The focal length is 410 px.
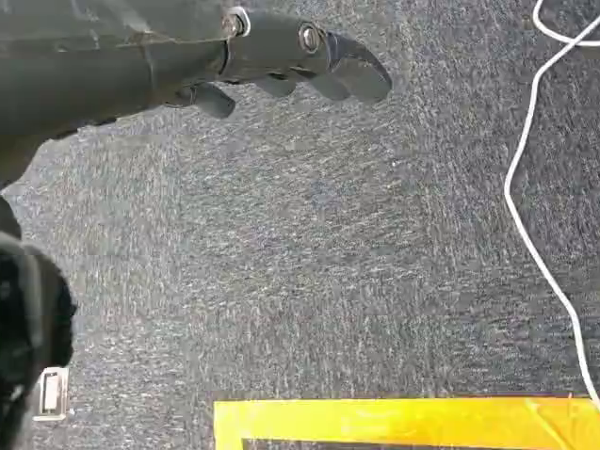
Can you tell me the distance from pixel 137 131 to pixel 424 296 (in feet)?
2.377

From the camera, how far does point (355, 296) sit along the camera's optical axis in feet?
1.953

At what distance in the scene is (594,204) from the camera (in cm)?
47.8

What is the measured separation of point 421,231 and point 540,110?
21.9cm

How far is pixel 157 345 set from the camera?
752mm

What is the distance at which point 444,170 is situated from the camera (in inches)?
22.61

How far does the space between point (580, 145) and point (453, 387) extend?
1.118 feet

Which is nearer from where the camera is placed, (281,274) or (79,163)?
(281,274)

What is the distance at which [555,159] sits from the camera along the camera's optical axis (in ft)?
1.673

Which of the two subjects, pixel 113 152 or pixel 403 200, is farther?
pixel 113 152

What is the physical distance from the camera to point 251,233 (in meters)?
0.709

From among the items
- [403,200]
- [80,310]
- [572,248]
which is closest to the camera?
[572,248]

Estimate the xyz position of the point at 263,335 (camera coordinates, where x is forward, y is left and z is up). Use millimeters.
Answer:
(654, 60, -180)

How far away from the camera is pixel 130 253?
839 mm

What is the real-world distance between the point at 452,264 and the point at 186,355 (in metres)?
0.477

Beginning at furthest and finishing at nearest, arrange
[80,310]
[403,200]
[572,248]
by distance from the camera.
[80,310] → [403,200] → [572,248]

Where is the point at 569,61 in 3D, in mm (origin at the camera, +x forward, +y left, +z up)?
(527, -352, 214)

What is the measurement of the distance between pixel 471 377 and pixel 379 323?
0.134 m

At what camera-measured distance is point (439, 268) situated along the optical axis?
0.548m

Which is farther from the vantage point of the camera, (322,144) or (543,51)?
(322,144)

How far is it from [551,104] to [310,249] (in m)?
0.389

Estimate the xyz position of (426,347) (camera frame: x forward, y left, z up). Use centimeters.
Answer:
(53.3, -16.7, -16.3)

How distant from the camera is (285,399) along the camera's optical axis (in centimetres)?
61.3
